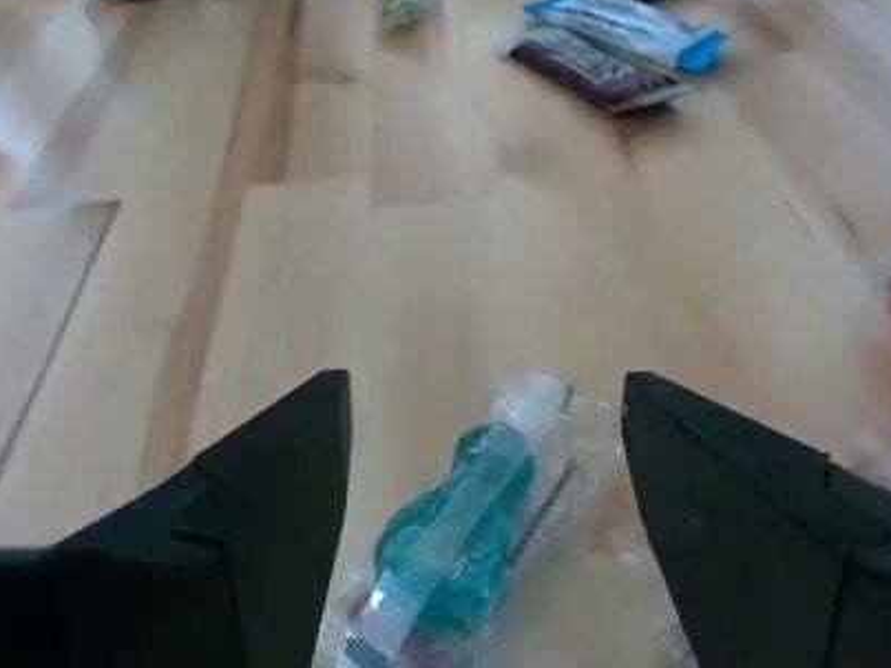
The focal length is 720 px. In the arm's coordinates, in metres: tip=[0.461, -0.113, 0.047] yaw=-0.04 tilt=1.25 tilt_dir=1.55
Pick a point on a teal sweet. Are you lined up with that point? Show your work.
Teal sweet: pixel (494, 458)
Where the gripper would land if lowered vertically: (490, 551)
Error right in the image ≈ 0.002 m
Error up in the image ≈ 0.018 m
Image right, in the arm's axes = (cos(yaw), sin(yaw)) = (cos(-0.04), sin(-0.04)) = (0.999, -0.040)
Image up, in the arm's axes = (-sin(yaw), cos(yaw)) = (0.040, 0.999)
Move = error right × image right + error up × image up = 0.002 × (0.999, -0.040) + 0.018 × (0.040, 0.999) = (0.003, 0.018) m
New position = tip + move = (0.461, -0.113) + (0.003, 0.018) = (0.464, -0.095) m
Length of the move = √(0.003² + 0.018²) = 0.018 m
Lined up (within 0.02 m)? 0.018 < 0.02, so yes
